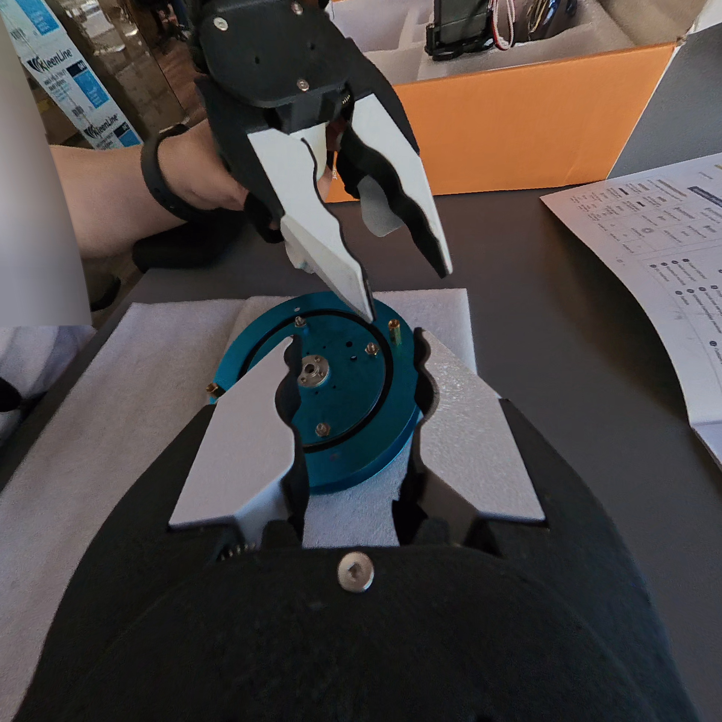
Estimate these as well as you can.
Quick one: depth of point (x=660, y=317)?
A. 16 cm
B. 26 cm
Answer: A. 16 cm
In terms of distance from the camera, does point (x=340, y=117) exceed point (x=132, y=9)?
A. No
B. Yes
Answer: A. No
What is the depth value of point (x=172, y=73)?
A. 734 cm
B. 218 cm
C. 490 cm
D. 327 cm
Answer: D. 327 cm
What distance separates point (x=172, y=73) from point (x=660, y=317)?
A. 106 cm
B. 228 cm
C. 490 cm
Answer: C. 490 cm
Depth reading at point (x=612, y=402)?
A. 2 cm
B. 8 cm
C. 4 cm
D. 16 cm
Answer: D. 16 cm
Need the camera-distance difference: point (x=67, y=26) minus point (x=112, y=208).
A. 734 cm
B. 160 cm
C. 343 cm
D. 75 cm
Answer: B. 160 cm
